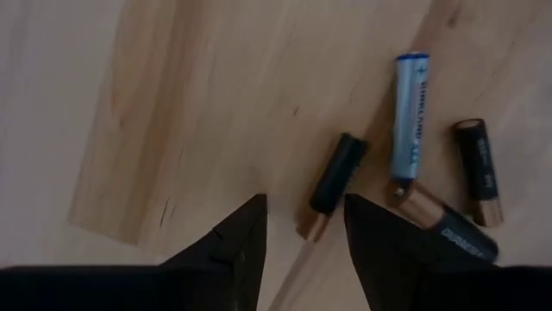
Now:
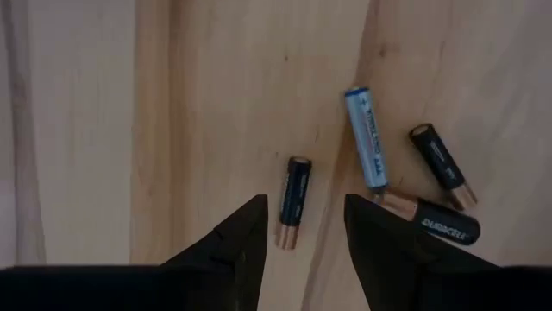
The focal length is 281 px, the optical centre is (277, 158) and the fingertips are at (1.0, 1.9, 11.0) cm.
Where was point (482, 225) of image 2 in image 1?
[501, 248]
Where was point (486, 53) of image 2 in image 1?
out of view
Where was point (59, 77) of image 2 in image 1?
out of view
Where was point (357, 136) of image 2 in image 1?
[399, 110]
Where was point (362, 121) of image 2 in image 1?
[411, 94]
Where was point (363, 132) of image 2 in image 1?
[408, 107]
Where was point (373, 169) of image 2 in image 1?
[407, 156]
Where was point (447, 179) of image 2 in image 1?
[481, 187]
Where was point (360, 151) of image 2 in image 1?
[396, 130]
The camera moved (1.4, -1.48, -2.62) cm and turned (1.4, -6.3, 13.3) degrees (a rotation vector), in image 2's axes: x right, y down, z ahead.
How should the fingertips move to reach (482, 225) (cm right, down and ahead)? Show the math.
Same point in image 1: (501, 248)
Lens distortion: small
Without the rotation = (501, 248) rotated by (-1.4, 6.3, -13.3) degrees = (576, 202)
Disparity in x = 576 − 482 = 94 px
Pixels from centre = 576 − 277 = 299 px
Depth = (focal length × move right − pixels from centre × move ahead) / disparity = (281 × 1.4 − 299 × (-2.62)) / 94 = (393.4 − (-783.38)) / 94 = 1176.78 / 94 = 12.5 cm
Right of the camera = (x − centre x) × depth / focal length = (482 − 277) × 12.5 / 281 = 9.1 cm
Down from the camera = (y − centre y) × depth / focal length = (225 − 158) × 12.5 / 281 = 3.0 cm
Offset = (right, down, depth) − fingertips = (9.1, 3.0, 12.5) − (1.0, 1.9, 11.0) = (8.1, 1.1, 1.5) cm
Between the fingers? no
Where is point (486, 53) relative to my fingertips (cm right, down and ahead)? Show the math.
Same point in image 1: out of view, so can't triangulate
Depth ≈ 11.4 cm
Right of the camera = (x − centre x) × depth / focal length = (486 − 277) × 11.4 / 281 = 8.5 cm
Down from the camera = (y − centre y) × depth / focal length = (53 − 158) × 11.4 / 281 = -4.3 cm
Offset = (right, down, depth) − fingertips = (8.5, -4.3, 11.4) − (1.0, 1.9, 11.0) = (7.5, -6.2, 0.4) cm
Between the fingers? no
